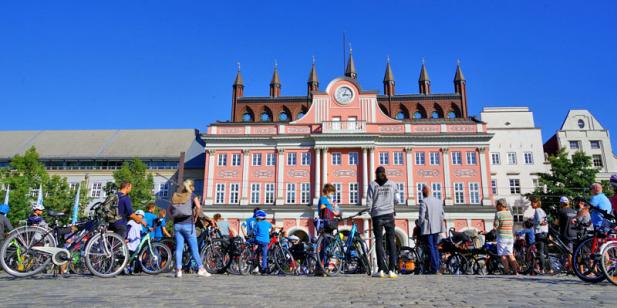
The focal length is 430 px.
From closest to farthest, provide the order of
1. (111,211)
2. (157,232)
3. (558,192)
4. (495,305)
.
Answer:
(495,305) < (111,211) < (157,232) < (558,192)

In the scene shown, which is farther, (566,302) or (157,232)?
(157,232)

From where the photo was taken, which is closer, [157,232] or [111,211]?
[111,211]

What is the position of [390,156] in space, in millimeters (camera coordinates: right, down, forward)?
(7447, 227, 38781)

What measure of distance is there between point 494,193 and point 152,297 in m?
44.7

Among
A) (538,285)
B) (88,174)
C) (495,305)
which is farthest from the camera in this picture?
(88,174)

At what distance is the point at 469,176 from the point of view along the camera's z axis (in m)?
37.6

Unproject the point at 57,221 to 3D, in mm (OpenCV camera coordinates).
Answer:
(-4854, 1305, 8258)

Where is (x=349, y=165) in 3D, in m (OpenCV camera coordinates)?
(3.70, 1.04, 38.50)

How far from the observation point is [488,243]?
10844 mm

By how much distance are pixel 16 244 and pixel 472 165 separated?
120ft

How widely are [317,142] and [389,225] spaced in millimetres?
30940

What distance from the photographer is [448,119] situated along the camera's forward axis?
45.8 meters

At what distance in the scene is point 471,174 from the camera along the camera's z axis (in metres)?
37.6

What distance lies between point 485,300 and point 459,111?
46878mm

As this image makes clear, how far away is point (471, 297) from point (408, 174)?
113ft

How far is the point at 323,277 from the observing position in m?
7.40

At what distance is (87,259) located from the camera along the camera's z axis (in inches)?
272

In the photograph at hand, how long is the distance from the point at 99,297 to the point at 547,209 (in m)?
39.2

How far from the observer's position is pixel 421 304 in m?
3.94

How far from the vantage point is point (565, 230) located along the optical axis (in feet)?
32.0

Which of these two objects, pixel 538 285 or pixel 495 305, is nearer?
pixel 495 305

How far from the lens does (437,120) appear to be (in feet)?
146
